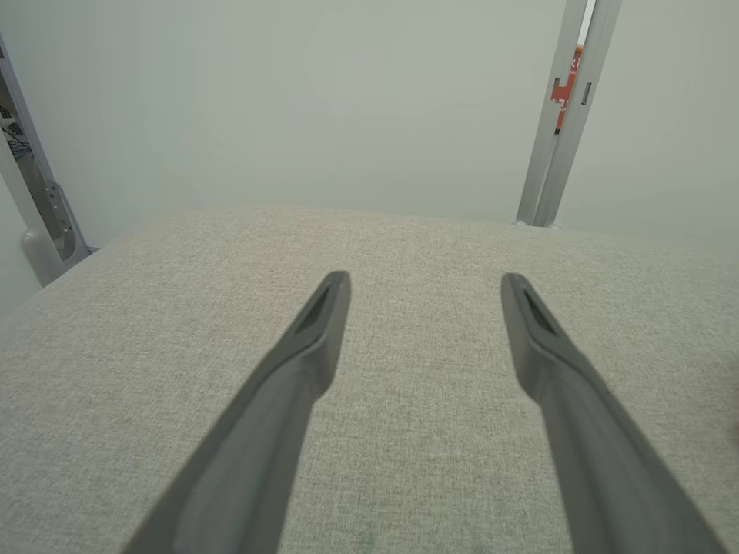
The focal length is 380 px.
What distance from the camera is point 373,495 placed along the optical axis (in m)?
0.182

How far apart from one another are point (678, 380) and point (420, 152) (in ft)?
1.816

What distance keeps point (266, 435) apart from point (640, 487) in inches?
2.31

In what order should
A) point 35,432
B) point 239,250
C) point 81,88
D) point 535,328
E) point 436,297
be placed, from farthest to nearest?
point 81,88, point 239,250, point 436,297, point 35,432, point 535,328

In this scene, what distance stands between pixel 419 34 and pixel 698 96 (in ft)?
1.541

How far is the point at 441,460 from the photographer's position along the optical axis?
0.193 meters

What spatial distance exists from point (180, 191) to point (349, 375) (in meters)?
0.726

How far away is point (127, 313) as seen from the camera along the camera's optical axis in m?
0.296

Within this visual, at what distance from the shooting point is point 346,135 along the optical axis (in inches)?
26.92

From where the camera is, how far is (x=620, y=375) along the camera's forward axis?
228mm

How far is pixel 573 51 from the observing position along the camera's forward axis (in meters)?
0.547

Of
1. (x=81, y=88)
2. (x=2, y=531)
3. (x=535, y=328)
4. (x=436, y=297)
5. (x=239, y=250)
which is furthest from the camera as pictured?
(x=81, y=88)

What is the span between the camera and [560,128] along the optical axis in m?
0.616

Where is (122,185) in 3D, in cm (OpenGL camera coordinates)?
(-51.5, 19.2, -82.5)

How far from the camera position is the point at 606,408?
62mm

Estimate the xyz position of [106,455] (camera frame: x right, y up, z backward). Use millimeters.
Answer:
(-134, -91, -204)

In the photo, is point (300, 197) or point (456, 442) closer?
point (456, 442)

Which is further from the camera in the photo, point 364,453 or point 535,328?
point 364,453

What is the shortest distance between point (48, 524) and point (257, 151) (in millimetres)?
658

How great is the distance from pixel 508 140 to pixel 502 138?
1.2 cm

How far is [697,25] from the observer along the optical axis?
1.607ft

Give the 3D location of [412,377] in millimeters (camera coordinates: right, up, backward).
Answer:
(27, -62, -233)
